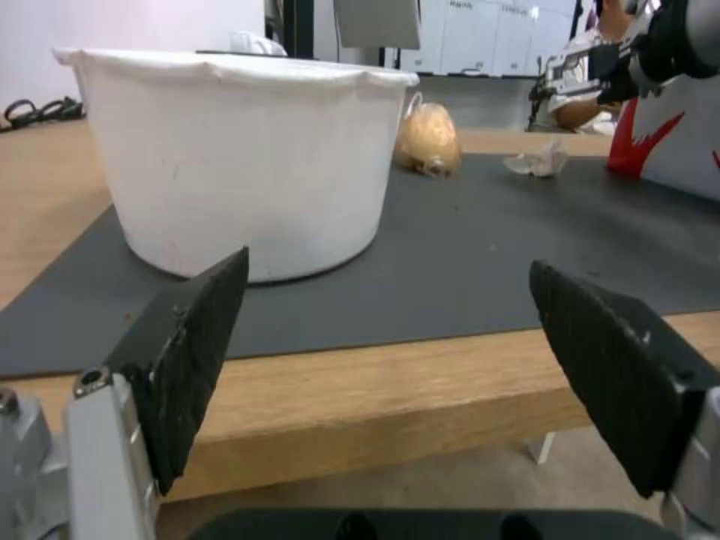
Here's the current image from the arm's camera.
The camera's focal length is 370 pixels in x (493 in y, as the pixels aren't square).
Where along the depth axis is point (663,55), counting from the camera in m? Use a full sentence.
The scene depth at point (663,55) is 0.369 m.
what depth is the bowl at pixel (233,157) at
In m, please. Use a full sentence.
The camera sees the bowl at pixel (233,157) at a depth of 0.192 m.
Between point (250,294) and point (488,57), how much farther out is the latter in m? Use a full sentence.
Behind point (250,294), at a greater camera distance, sits point (488,57), by 2.557 m.
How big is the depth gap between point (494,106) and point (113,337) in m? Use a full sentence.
The distance from the camera to point (494,106) minus the distance to point (113,337) comes out to 2.839 m.
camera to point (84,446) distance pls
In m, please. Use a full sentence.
Relative to the camera, point (84,446) sits at a depth of 0.064 m.
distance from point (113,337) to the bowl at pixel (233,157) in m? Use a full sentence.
Measured point to point, point (113,337) and the bowl at pixel (233,157) are 0.090 m apart.
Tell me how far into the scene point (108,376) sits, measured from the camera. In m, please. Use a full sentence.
The camera is separated from point (108,376) by 0.075 m.
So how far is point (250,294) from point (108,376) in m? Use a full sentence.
A string stretched from point (250,294) to point (108,376) would measure 0.142 m.
